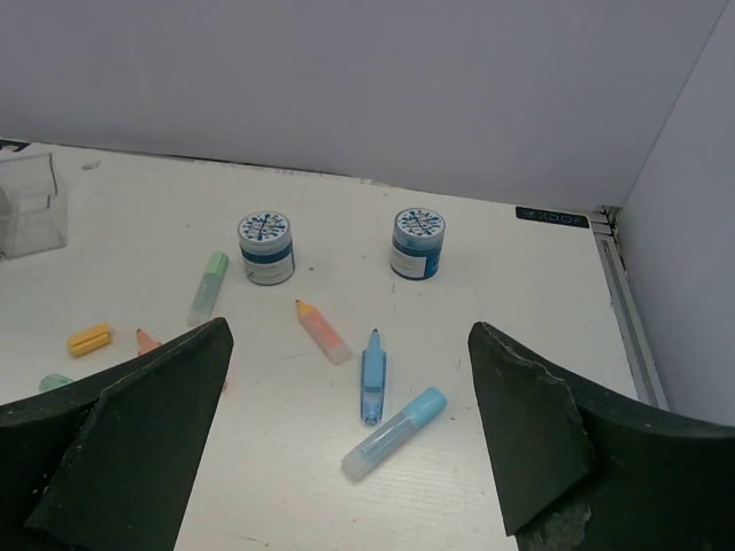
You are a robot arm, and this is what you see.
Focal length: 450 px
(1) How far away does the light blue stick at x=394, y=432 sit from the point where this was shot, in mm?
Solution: 422
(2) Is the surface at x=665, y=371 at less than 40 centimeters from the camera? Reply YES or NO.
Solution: NO
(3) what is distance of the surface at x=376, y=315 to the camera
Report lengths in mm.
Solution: 539
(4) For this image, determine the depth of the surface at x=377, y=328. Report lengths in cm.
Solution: 52.4
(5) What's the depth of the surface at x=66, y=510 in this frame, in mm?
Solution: 69
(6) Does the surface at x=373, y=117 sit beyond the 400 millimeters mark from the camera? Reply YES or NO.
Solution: YES
